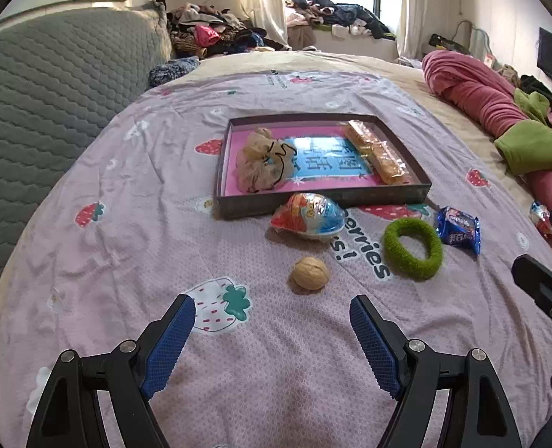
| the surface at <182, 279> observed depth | 226 millimeters |
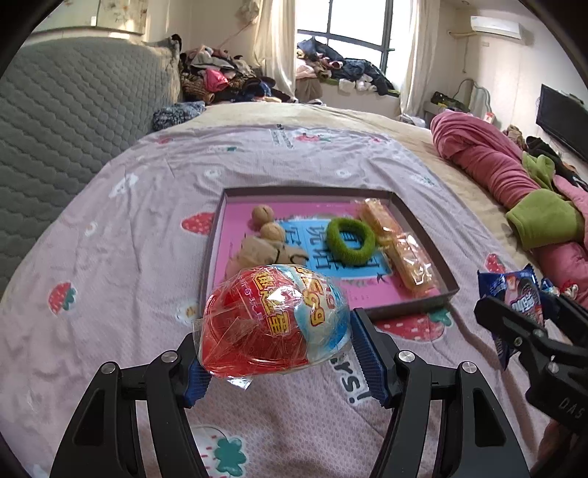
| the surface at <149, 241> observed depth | 283 millimeters |
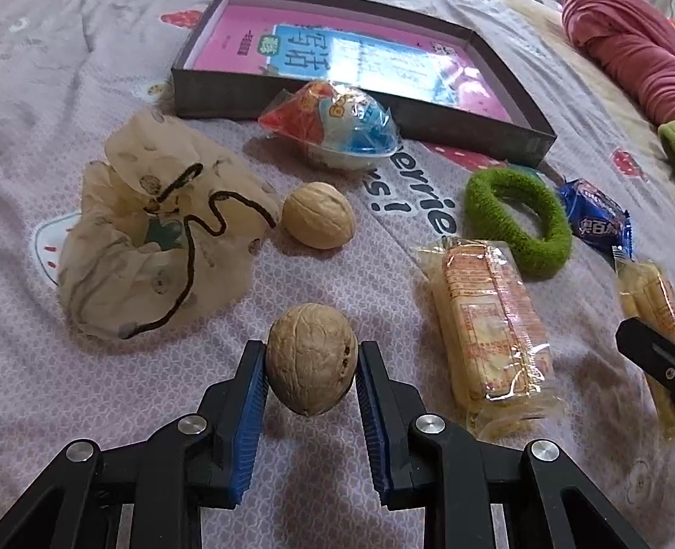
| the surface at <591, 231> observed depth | 226 millimeters |
